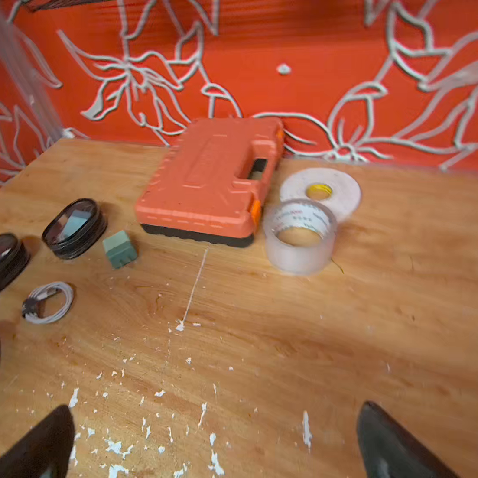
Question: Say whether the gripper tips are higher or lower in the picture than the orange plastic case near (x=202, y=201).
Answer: lower

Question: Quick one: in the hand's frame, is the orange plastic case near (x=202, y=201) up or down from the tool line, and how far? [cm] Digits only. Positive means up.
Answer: -3.9

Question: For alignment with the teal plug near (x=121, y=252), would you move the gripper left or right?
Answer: left

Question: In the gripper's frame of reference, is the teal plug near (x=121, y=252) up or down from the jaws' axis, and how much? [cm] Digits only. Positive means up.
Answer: -10.3

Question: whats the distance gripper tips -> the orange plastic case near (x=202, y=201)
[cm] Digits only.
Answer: 35.8

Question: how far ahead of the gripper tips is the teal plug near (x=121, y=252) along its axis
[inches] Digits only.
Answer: 12.8

